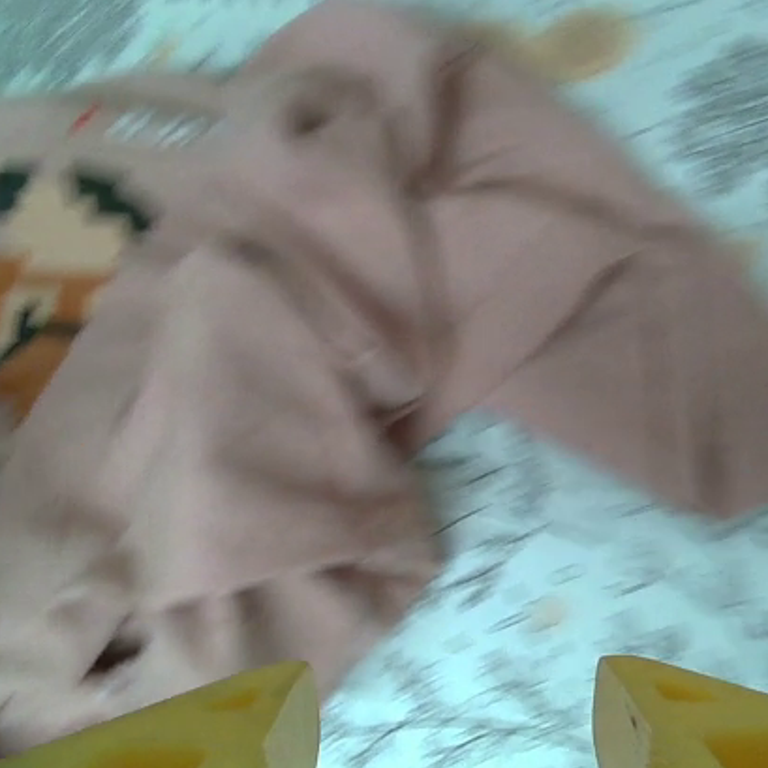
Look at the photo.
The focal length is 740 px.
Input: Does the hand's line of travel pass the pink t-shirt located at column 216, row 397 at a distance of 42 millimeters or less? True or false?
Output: False
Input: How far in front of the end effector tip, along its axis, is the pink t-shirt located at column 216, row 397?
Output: 4.6 inches
